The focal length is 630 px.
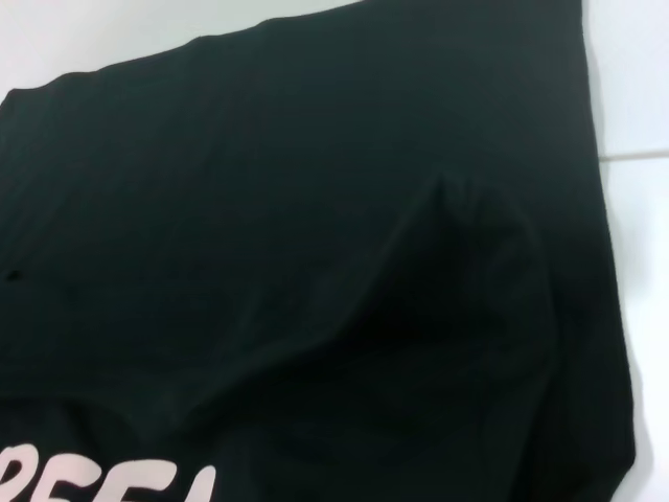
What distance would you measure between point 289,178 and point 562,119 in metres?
0.164

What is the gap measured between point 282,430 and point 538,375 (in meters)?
0.113

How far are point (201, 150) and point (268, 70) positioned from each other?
0.294 ft

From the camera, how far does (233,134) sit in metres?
0.452

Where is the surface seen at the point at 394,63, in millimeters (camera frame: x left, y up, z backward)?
(-37, 132, -440)

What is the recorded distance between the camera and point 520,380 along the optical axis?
0.262 metres

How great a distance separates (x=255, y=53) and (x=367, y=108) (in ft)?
0.481

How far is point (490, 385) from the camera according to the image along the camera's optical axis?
26.6 centimetres

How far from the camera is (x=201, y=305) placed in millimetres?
351

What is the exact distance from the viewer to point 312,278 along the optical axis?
0.335m

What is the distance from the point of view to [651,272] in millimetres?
275

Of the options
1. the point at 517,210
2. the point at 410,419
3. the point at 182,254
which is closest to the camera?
the point at 410,419

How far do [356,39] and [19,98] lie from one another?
354mm

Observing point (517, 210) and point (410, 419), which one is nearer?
point (410, 419)

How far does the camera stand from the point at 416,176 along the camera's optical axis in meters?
0.361

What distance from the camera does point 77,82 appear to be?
1.957 ft

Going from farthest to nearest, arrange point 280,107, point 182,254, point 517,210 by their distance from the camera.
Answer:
point 280,107 > point 182,254 > point 517,210

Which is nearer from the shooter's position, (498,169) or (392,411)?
(392,411)

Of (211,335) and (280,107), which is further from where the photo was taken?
(280,107)

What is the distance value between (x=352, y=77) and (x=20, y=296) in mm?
265

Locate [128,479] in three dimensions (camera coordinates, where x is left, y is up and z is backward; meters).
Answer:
(0.096, -0.102, -0.289)

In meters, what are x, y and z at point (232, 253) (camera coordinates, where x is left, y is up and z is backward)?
(0.063, 0.000, -0.371)

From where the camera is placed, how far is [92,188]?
469mm
